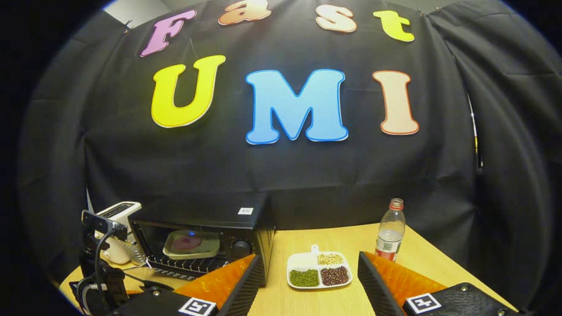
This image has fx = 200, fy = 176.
- pixel (162, 103) z distance from camera (m): 0.607
- 3D distance between pixel (204, 72) and pixel (275, 244) (m): 0.705
- pixel (440, 169) depth (from camera) (m): 0.573
- range pixel (392, 298) to pixel (162, 103) (m): 0.805
